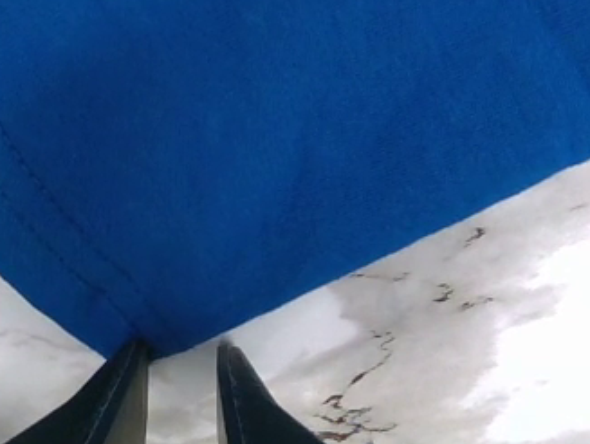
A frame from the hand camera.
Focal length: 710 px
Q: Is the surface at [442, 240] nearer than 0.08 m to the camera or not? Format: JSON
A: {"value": false}
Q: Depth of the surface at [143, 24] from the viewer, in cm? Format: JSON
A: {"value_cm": 11.1}
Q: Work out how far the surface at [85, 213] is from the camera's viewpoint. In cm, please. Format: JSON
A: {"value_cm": 12.8}
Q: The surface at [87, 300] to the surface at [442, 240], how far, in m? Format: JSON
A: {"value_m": 0.069}
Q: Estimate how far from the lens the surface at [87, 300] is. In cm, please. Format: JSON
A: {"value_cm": 13.7}
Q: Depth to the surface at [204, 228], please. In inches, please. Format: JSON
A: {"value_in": 5.1}
